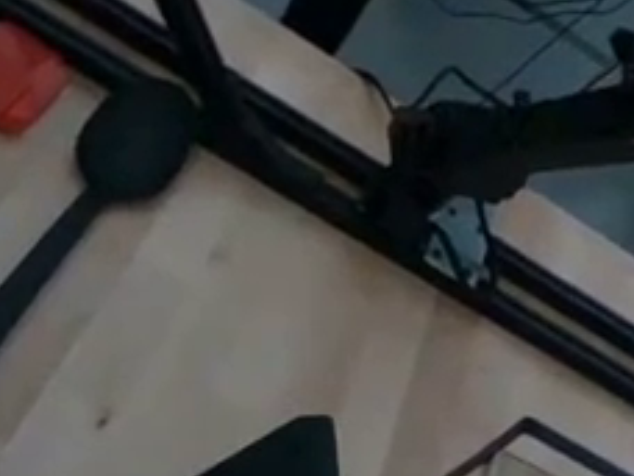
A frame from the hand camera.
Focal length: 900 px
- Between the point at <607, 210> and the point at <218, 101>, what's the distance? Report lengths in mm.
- 1769 millimetres
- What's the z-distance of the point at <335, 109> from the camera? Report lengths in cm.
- 82.1 centimetres
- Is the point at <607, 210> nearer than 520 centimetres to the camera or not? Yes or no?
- yes
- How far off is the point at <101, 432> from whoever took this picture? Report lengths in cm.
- 56.5 centimetres
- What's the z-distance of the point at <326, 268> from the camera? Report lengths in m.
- 0.717 metres
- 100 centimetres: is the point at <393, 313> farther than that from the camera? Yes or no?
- no
